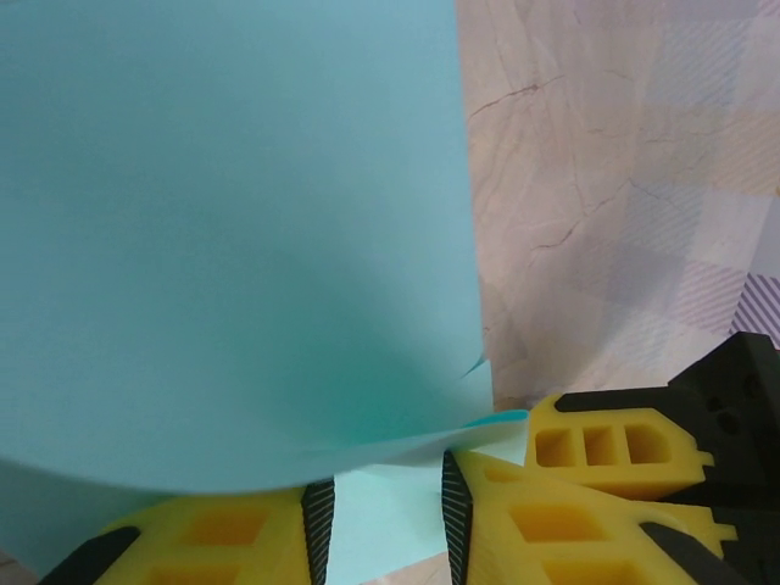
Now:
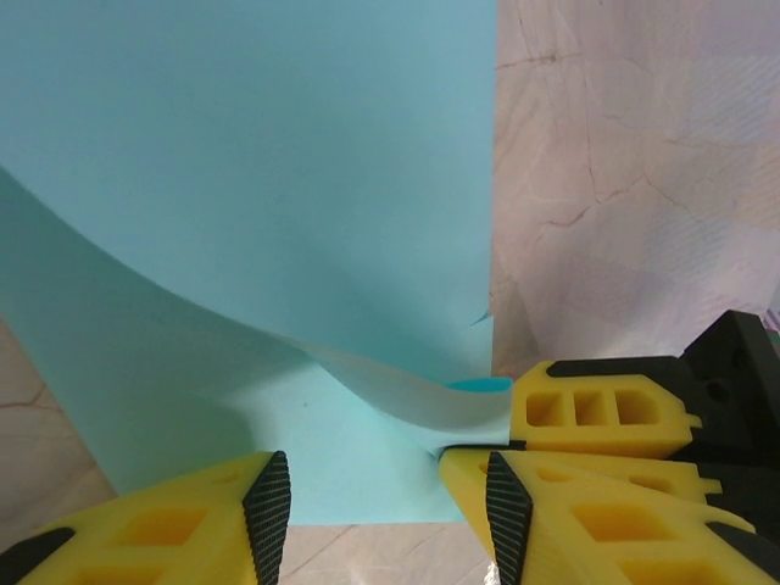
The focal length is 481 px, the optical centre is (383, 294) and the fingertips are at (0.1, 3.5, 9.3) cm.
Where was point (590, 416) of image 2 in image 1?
[601, 455]
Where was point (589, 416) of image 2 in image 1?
[599, 455]
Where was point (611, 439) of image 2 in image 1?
[621, 480]
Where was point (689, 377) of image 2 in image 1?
[699, 408]
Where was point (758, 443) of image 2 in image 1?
[771, 478]
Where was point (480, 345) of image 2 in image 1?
[481, 387]
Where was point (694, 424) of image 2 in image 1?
[706, 462]
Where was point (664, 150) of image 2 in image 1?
[647, 150]
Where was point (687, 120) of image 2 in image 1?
[667, 116]
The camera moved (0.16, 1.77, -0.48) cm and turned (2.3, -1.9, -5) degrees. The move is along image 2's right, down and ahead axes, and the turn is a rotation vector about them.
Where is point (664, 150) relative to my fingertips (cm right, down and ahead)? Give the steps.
Same point in image 1: (647, 150)
Lens distortion: small
Corrected for the turn = (647, 150) rotated by (-2.3, 1.9, 5) degrees = (676, 193)
Parallax in y = 193 − 150 = 43 px
Pixels from centre = 193 − 294 = -101 px
Depth = (focal length × move down − pixels from centre × move ahead) ÷ parallax = (481 × 1.77 − (-101) × (-0.48)) ÷ 43 = (851.37 − 48.48) ÷ 43 = 802.89 ÷ 43 = 18.7 cm
Right of the camera ≈ 11.1 cm
Down from the camera ≈ -5.7 cm
From the fingertips = (right, down, depth) − fingertips = (11.1, -5.7, 18.7) − (0.1, 3.5, 9.3) = (11.0, -9.2, 9.4) cm
Is that point where the fingertips would close? no
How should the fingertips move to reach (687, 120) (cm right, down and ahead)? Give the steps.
Same point in image 1: (667, 116)
Lens distortion: small
Corrected for the turn = (667, 116) rotated by (-2.3, 1.9, 5) degrees = (699, 160)
Parallax in y = 160 − 120 = 40 px
Pixels from centre = 160 − 294 = -134 px
Depth = (focal length × move down − pixels from centre × move ahead) ÷ parallax = (481 × 1.77 − (-134) × (-0.48)) ÷ 40 = (851.37 − 64.32) ÷ 40 = 787.05 ÷ 40 = 19.7 cm
Right of the camera ≈ 12.7 cm
Down from the camera ≈ -7.2 cm
From the fingertips = (right, down, depth) − fingertips = (12.7, -7.2, 19.7) − (0.1, 3.5, 9.3) = (12.6, -10.7, 10.4) cm
Is that point where the fingertips would close? no
